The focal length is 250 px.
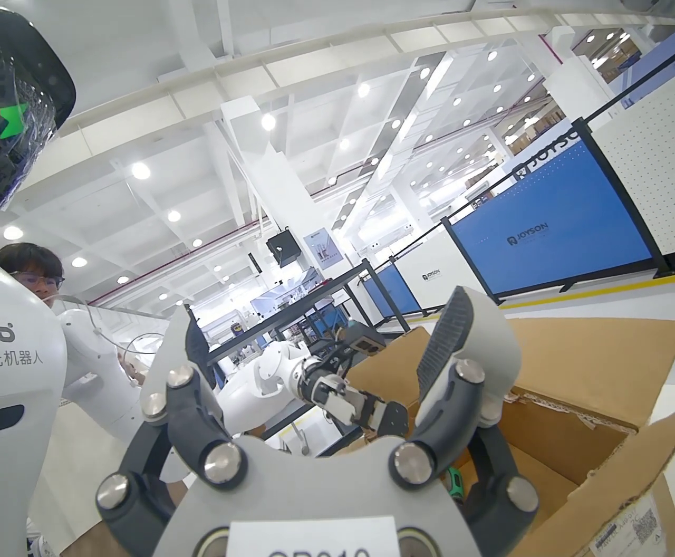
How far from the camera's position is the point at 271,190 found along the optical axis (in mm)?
4264

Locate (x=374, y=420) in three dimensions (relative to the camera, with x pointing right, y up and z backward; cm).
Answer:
(6.7, -19.8, -35.3)

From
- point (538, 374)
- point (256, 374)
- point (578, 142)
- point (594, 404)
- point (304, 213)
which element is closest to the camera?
point (594, 404)

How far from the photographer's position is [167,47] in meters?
3.366

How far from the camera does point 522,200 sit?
209.1 centimetres

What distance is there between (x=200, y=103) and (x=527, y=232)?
4580mm

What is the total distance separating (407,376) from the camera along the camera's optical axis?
510 millimetres

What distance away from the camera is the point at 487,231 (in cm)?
250.5

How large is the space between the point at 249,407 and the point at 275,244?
3.797m

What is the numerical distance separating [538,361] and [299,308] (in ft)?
2.445

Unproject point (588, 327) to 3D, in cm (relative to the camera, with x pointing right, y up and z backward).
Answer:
(35.8, -6.6, -32.4)

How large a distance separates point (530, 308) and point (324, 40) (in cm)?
492.9

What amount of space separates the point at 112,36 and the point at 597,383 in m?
5.173

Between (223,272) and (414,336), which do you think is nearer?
(414,336)

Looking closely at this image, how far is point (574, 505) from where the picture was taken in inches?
7.64

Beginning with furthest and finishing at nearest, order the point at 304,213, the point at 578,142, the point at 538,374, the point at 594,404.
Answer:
the point at 304,213 > the point at 578,142 > the point at 538,374 > the point at 594,404

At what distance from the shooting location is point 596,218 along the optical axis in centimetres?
171.0

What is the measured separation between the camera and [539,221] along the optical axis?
6.764ft

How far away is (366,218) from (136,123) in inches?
196.44

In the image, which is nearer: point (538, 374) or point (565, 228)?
point (538, 374)

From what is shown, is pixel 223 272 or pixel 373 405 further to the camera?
pixel 223 272

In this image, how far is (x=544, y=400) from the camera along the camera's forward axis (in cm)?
31.8

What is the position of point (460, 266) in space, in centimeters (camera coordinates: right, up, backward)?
(156.9, 13.6, -294.9)
